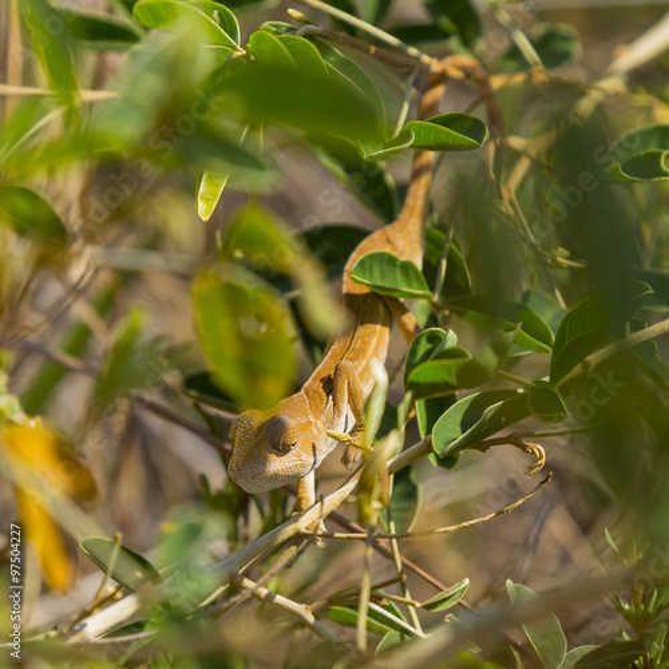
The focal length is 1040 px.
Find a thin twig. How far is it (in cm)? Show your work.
Pixel: (446, 529)
Opposite edges: (320, 537), (550, 478)
Size in the image = √((550 - 320)² + (537 - 478)²) = 237 px
Real size ≈ 7.0 cm
Depth = focal length · real size / size in the image = 1040 · 7.0 / 237 = 30.7 cm
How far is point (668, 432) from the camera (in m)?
0.240
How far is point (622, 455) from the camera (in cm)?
23.9
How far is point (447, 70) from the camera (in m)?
0.416
